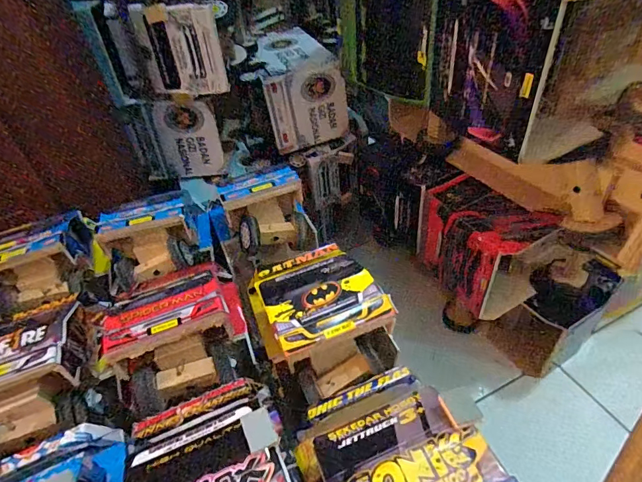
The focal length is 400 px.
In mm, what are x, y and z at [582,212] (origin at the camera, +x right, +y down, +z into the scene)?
(294, -32, 447)

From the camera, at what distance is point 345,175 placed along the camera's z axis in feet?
2.406

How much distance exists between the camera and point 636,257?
40.9cm

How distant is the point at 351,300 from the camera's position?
352 mm

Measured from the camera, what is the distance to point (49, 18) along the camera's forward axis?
0.441 m

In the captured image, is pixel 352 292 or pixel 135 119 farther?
pixel 135 119

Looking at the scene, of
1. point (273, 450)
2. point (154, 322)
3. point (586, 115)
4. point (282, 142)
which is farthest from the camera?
point (282, 142)

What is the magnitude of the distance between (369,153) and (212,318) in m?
0.463

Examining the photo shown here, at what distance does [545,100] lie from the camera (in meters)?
0.447

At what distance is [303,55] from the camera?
26.97 inches

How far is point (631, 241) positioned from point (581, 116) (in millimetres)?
141

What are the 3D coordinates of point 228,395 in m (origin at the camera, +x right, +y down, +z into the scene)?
(-0.079, 0.132, 0.339)

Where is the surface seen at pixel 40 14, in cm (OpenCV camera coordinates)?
(-30.5, -24.6, 43.0)

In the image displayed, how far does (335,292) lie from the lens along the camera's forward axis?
0.359 m

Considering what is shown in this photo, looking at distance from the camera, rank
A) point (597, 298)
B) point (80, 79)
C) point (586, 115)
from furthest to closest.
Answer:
1. point (597, 298)
2. point (80, 79)
3. point (586, 115)

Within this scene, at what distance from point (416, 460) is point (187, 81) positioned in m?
0.520

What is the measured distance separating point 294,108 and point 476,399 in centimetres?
53.7

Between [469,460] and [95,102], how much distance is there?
0.592 m

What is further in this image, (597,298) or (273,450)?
(597,298)

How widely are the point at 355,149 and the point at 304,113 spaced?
114 millimetres

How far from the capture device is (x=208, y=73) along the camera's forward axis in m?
0.529

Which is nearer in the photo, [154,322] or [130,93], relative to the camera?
[154,322]

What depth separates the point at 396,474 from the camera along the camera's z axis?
242mm
